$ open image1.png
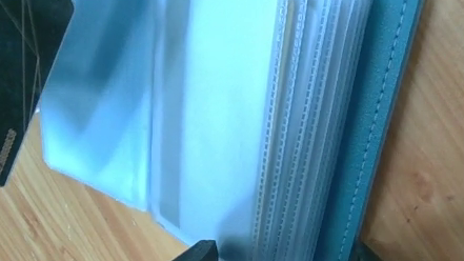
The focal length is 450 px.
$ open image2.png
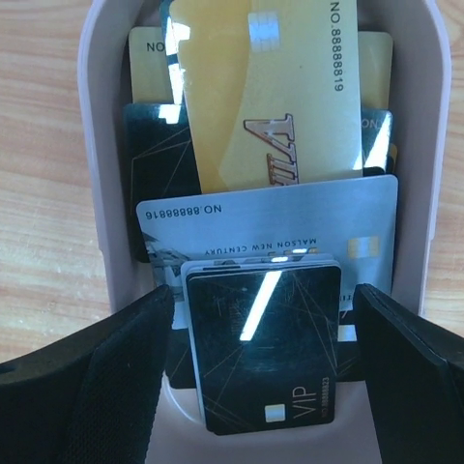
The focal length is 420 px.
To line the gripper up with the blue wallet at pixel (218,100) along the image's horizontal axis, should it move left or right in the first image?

left

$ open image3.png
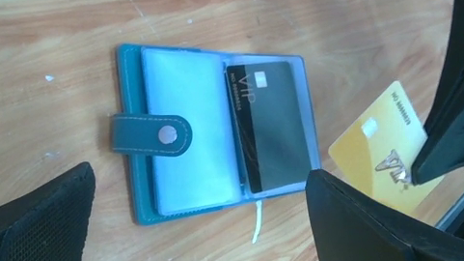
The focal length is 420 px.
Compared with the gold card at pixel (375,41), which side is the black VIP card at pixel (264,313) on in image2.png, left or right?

left

